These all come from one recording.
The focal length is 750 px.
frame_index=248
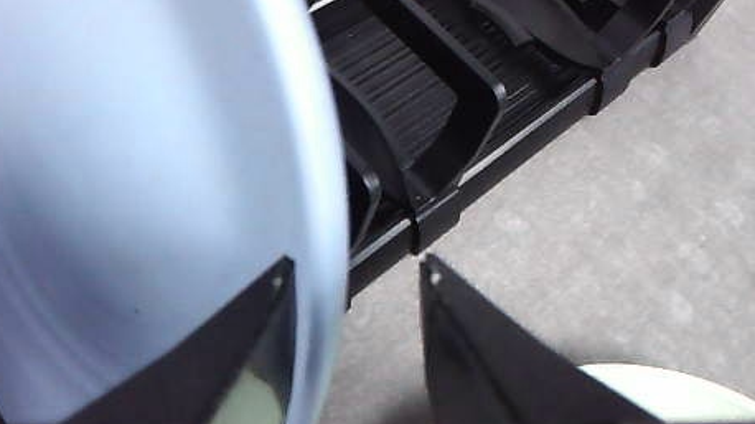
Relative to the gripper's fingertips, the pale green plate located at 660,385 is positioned 0.10 m right, 0.10 m down and 0.09 m forward.
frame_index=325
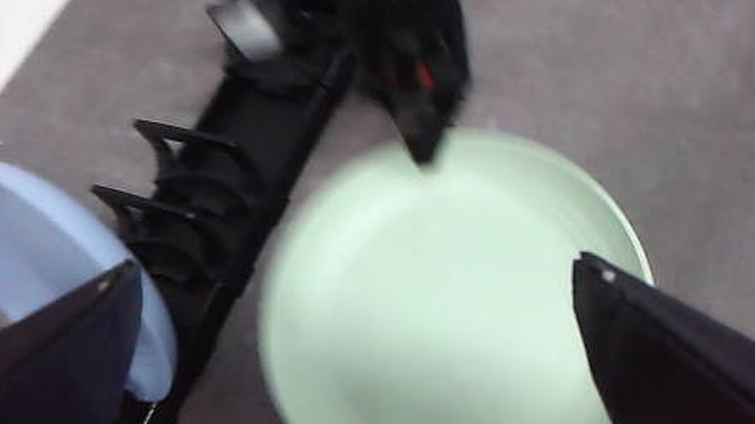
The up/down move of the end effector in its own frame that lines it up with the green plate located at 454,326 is 0.16 m down.
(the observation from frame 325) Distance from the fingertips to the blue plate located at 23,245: 0.44 m.
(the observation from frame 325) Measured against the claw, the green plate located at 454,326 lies right.
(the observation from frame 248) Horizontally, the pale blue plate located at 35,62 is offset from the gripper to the left.
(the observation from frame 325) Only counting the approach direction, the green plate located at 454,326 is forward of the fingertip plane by 0.22 m.
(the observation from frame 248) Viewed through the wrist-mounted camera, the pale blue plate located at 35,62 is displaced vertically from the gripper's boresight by 0.02 m up.
